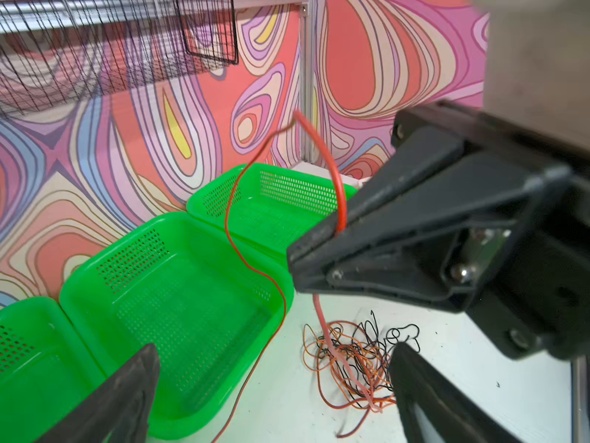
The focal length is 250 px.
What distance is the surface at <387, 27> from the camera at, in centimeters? 61.6 cm or so.
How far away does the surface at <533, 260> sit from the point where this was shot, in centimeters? 9.8 cm or so.
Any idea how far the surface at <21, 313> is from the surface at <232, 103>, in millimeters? Approximately 584 mm.
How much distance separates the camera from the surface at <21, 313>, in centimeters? Somewhere near 37.7 cm.
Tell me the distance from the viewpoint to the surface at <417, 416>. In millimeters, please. Estimated at 82 mm.
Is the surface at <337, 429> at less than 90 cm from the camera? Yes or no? yes
